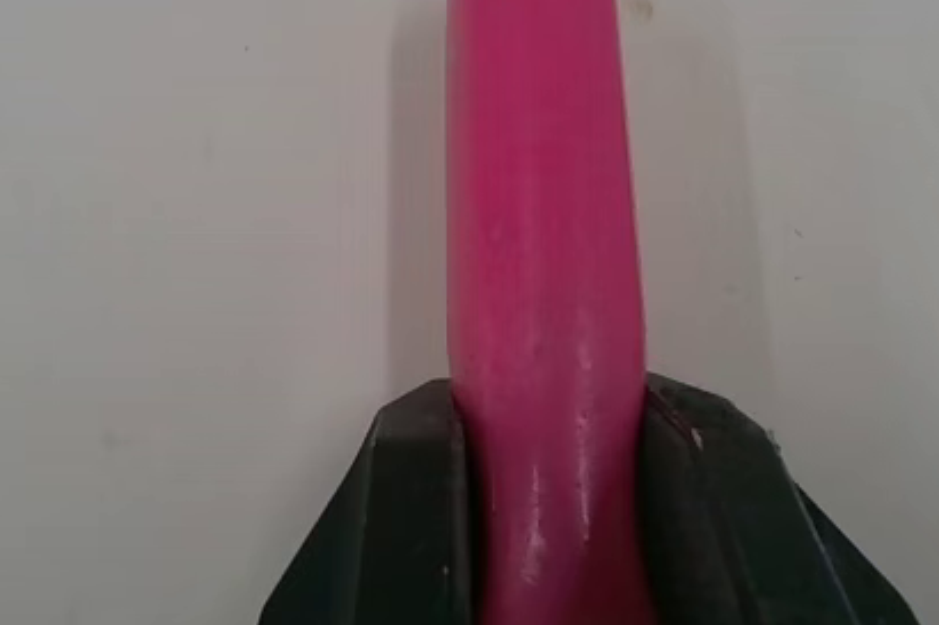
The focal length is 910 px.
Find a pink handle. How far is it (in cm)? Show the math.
Position in the image: (543, 239)
Opposite edges: (449, 288), (636, 279)
Apparent span = √((636 - 449)² + (288 - 279)²) = 187 px
Actual span ≈ 1.9 cm
Distance from the camera = focal length · actual span / apparent span = 910 · 1.9 / 187 = 9.2 cm
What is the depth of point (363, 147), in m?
0.116
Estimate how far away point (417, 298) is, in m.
0.108
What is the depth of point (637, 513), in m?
0.082
